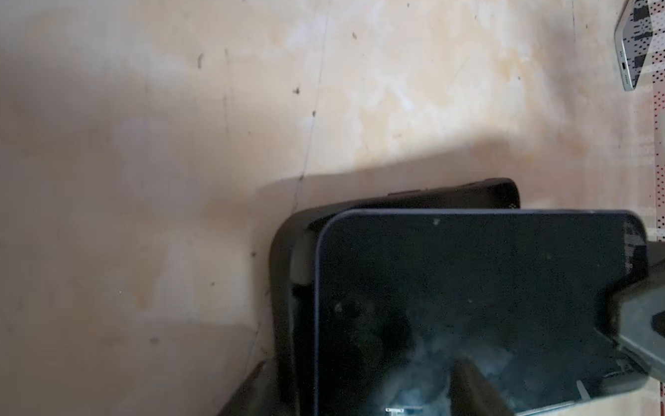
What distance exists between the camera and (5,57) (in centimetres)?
7.1

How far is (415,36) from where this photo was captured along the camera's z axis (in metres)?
0.140

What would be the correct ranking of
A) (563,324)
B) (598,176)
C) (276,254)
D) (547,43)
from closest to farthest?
(276,254)
(563,324)
(547,43)
(598,176)

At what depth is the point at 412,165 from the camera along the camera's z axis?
14.0 cm

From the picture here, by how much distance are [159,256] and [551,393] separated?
0.141 m

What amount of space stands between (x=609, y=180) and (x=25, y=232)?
1.374ft

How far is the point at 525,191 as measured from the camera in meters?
0.200

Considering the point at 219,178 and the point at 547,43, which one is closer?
the point at 219,178

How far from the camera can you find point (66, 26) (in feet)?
0.250

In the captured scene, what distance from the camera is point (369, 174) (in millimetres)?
126

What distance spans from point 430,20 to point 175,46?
0.111 m

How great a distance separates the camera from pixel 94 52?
79 millimetres

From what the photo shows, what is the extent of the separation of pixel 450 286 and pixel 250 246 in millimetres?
64

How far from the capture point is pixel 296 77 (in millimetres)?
107

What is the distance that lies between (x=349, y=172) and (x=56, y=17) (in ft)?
0.272

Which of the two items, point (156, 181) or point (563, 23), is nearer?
point (156, 181)

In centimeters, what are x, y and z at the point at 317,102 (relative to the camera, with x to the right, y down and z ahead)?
(-0.4, -3.3, 11.2)

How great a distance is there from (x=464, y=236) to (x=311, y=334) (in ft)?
0.189

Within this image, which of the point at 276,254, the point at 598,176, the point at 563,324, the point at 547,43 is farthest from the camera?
the point at 598,176

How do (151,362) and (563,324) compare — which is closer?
(151,362)

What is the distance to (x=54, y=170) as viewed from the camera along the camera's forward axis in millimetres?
76

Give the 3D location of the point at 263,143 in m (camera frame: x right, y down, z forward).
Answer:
(-0.020, -0.018, 0.102)

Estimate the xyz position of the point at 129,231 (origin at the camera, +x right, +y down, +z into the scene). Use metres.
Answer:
(-0.047, 0.005, 0.084)
